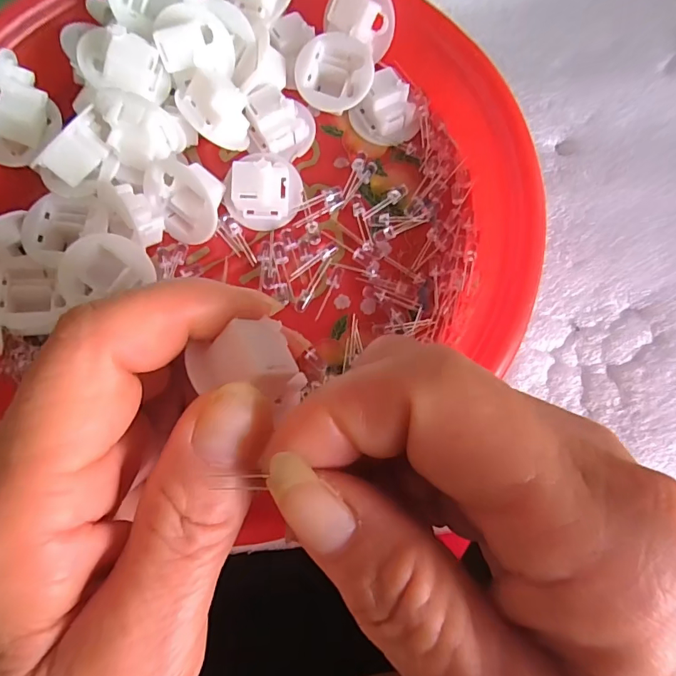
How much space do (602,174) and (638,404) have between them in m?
0.103

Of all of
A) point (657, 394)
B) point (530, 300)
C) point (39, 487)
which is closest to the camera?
point (39, 487)

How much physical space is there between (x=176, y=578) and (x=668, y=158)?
25.0 centimetres

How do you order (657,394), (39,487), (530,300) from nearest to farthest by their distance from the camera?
1. (39,487)
2. (530,300)
3. (657,394)

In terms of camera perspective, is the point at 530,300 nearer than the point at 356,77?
Yes

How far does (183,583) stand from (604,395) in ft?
0.551

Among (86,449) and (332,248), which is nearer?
(86,449)

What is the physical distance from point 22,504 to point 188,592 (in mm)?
36

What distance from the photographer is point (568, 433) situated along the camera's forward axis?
76 millimetres

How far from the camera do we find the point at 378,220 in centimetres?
19.3

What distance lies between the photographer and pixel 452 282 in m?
0.184

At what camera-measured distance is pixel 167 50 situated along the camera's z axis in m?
0.177

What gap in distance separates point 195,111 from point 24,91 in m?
0.062

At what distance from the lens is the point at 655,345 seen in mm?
188

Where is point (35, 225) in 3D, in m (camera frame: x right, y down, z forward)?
(-0.117, -0.043, 0.177)

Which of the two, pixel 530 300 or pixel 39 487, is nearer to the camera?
pixel 39 487

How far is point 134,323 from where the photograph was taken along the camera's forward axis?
9.3cm

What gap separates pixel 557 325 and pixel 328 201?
109mm

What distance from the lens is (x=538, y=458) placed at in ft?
0.238

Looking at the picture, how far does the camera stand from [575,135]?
0.695 ft

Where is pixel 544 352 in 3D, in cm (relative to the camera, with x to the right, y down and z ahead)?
(8.5, 0.6, 19.0)

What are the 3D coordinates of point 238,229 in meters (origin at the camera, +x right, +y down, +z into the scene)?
(-0.041, -0.045, 0.191)

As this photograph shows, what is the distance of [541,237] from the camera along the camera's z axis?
169 millimetres
